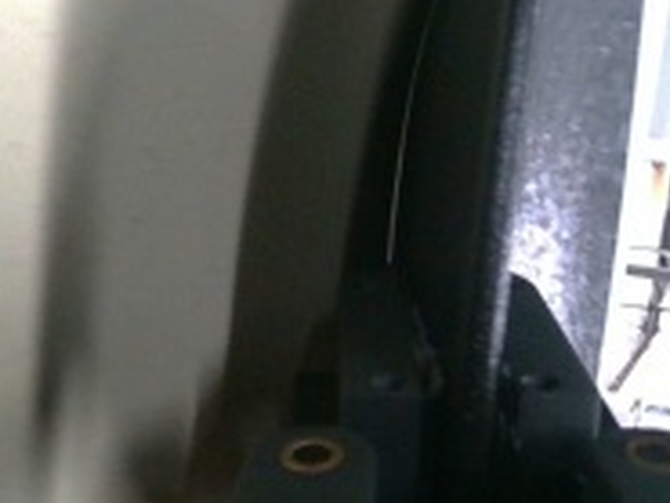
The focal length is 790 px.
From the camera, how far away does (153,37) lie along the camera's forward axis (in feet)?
0.286

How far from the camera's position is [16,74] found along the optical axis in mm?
73

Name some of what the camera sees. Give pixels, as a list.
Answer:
- plate [541,124]

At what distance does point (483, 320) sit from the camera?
8.1 centimetres

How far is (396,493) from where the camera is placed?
0.262 feet

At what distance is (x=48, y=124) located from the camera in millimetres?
77

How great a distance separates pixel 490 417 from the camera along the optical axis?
7.9 cm
